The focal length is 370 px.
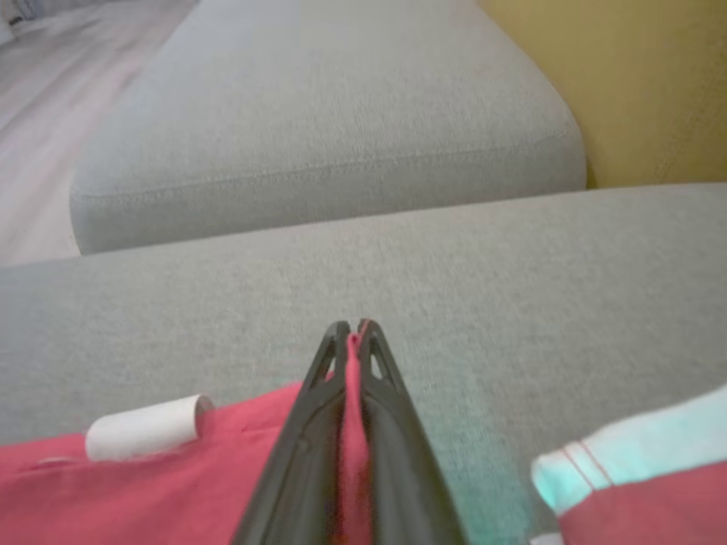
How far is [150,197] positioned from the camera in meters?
0.36

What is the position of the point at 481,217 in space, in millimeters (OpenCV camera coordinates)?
(75, -35, 246)

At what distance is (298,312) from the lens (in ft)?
0.60

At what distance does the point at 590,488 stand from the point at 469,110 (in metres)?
0.35

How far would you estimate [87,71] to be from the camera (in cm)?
168.2

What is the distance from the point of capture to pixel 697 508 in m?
0.08

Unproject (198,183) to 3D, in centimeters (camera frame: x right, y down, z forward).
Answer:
(-15.7, -8.5, 35.6)

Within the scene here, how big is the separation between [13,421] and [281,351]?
12.0 centimetres

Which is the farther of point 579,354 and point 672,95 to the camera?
point 672,95

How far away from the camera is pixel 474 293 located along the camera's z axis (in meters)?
0.19

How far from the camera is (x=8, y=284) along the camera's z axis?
0.23 metres

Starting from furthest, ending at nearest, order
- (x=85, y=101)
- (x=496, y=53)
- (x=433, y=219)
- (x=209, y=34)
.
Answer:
(x=85, y=101)
(x=209, y=34)
(x=496, y=53)
(x=433, y=219)

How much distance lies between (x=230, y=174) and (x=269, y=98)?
10.0 centimetres

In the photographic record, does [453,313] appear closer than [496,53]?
Yes

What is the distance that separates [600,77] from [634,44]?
44mm

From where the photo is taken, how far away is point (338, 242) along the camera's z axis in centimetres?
23.3

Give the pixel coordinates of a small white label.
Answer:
(144, 428)

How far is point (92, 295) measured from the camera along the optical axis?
8.30 inches
